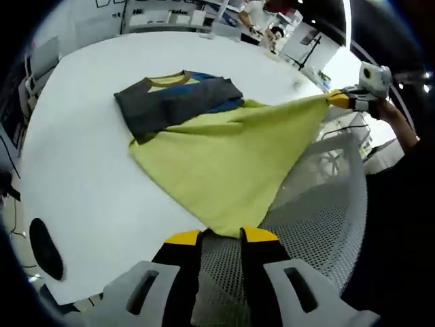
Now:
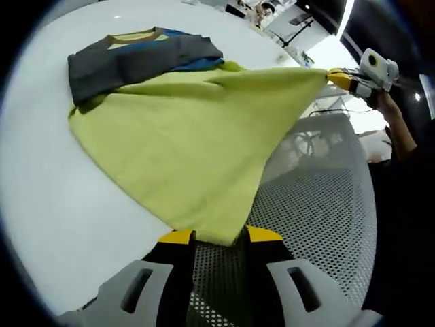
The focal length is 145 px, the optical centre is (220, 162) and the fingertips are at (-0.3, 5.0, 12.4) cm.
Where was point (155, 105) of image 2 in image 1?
[194, 141]
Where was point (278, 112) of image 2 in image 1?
[288, 139]
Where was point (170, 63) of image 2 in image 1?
[203, 107]
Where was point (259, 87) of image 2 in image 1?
[272, 123]
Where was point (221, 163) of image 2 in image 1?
[244, 184]
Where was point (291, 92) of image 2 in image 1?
[298, 122]
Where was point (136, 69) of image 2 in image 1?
[178, 113]
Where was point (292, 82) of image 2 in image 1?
[298, 112]
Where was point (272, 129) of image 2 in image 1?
[285, 154]
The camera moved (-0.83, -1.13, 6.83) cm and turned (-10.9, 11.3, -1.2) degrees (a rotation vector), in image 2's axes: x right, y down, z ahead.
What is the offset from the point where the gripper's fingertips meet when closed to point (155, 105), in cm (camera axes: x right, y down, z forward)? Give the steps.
Same point in image 1: (194, 141)
Lens distortion: too large to triangulate
Estimated depth ≈ 15.8 cm
Right of the camera ≈ -8.0 cm
Down from the camera ≈ -7.1 cm
From the fingertips = (right, down, depth) - fingertips = (-8.0, -7.1, 15.8) - (-0.3, 5.0, 12.4) = (-7.7, -12.1, 3.4) cm
Between the fingers? no
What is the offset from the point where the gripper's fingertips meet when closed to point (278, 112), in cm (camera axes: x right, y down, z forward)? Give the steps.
Same point in image 1: (288, 139)
Lens distortion: too large to triangulate
Estimated depth ≈ 21.2 cm
Right of the camera ≈ 9.5 cm
Down from the camera ≈ -8.2 cm
From the fingertips = (right, down, depth) - fingertips = (9.5, -8.2, 21.2) - (-0.3, 5.0, 12.4) = (9.8, -13.2, 8.8) cm
Between the fingers? no
